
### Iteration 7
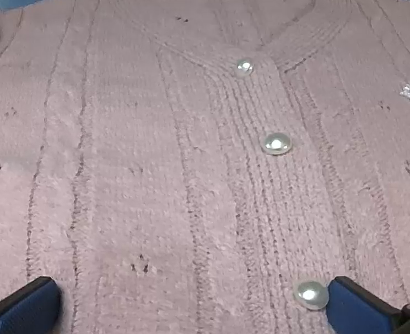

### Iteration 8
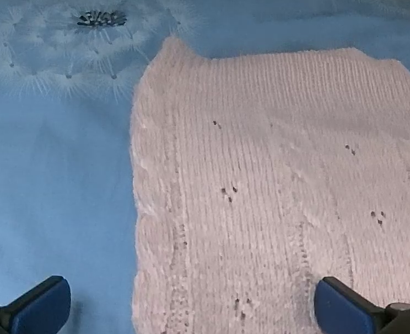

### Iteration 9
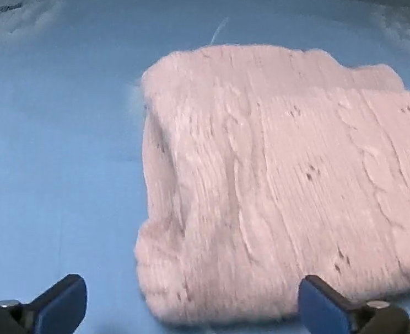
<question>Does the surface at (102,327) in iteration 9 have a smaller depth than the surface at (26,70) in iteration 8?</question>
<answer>yep</answer>
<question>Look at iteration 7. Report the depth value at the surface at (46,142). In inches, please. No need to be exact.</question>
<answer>8 in</answer>
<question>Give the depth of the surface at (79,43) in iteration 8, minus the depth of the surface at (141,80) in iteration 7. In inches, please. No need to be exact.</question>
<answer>3 in</answer>
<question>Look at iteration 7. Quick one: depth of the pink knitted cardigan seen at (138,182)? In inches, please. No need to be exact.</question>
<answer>7 in</answer>
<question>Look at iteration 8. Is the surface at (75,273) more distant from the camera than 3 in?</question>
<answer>yep</answer>
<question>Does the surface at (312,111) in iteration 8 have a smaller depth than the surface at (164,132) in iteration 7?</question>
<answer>nope</answer>
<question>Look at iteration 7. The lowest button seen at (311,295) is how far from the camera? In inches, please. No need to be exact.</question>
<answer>5 in</answer>
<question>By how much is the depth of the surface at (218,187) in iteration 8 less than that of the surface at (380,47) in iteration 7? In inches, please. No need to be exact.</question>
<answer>3 in</answer>
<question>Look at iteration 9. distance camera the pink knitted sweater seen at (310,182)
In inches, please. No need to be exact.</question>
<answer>8 in</answer>
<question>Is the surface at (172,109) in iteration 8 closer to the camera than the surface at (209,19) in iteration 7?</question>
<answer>yep</answer>
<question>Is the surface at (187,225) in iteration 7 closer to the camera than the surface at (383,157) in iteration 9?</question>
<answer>yep</answer>
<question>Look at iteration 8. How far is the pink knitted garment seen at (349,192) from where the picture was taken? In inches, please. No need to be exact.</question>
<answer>8 in</answer>
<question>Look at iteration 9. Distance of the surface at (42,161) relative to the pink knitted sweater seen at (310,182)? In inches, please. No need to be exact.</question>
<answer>7 in</answer>
